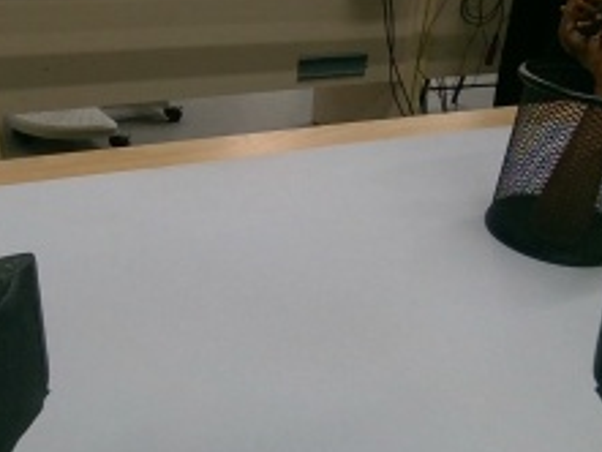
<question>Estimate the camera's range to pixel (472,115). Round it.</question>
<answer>Around 0.64 meters</answer>
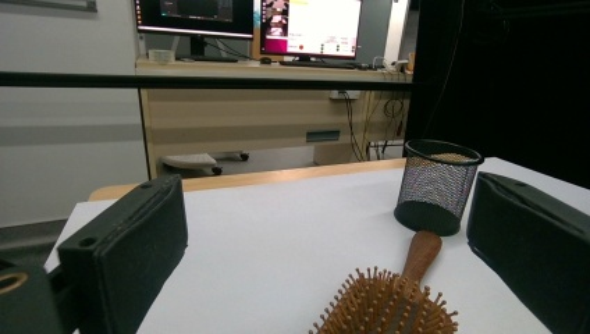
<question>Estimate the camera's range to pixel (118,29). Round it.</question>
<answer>Around 1.12 meters</answer>
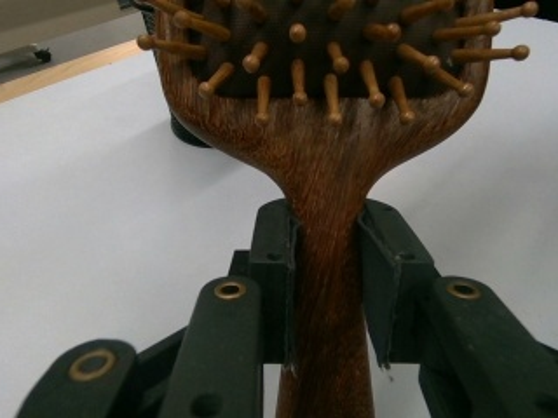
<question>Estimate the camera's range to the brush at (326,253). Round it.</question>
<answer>Around 0.08 meters</answer>
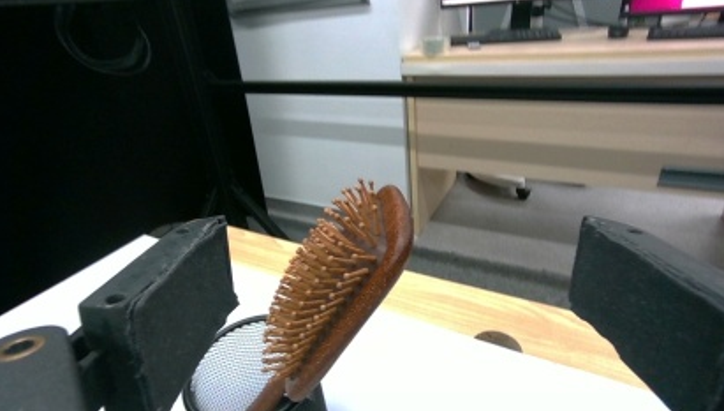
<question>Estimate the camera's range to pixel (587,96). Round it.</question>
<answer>Around 0.85 meters</answer>
